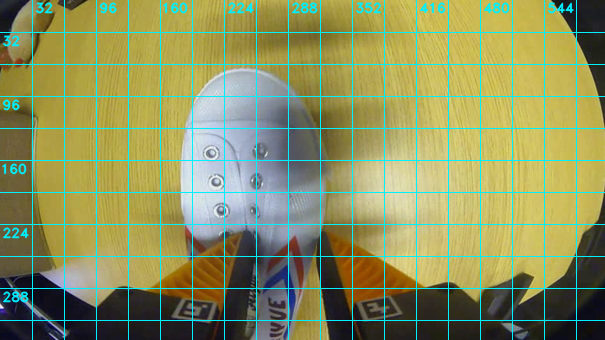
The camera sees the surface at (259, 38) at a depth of 0.177 m.
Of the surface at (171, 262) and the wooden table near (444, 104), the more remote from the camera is the surface at (171, 262).
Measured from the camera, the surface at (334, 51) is 0.173 m away.
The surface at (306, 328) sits 0.185 m from the camera.
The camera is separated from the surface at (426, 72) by 0.167 m.
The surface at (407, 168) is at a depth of 0.172 m.
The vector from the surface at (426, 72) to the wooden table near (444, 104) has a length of 0.031 m.
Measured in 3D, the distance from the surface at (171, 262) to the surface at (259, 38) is 0.233 m.
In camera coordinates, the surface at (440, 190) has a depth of 0.170 m.
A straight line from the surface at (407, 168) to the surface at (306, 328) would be 0.176 m long.
